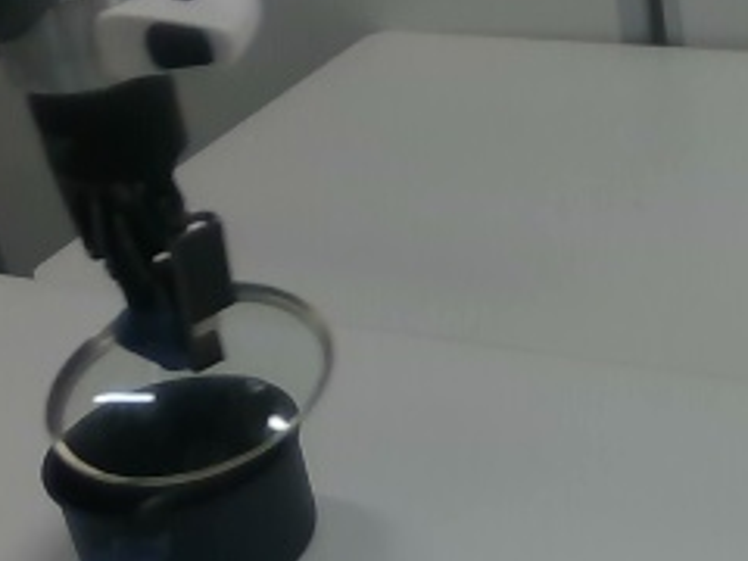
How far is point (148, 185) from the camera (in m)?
0.993
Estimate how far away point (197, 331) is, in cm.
104.4
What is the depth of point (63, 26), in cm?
92.9
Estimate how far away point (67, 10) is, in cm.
92.4
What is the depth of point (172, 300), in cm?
103.0
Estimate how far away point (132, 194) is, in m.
1.003
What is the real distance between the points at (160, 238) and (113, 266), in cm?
7.1
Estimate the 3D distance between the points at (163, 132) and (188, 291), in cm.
8.4
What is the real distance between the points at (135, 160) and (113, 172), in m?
0.013
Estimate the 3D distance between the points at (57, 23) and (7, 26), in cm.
7.8
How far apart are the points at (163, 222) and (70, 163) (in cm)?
5.6
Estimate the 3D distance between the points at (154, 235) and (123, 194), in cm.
2.8
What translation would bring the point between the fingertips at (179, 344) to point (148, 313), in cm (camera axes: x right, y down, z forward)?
-2.1, -1.9, 1.1
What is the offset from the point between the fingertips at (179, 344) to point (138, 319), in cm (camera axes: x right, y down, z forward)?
-2.5, -1.5, 0.8
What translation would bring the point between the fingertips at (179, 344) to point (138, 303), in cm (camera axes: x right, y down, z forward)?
-2.4, -2.4, 0.4
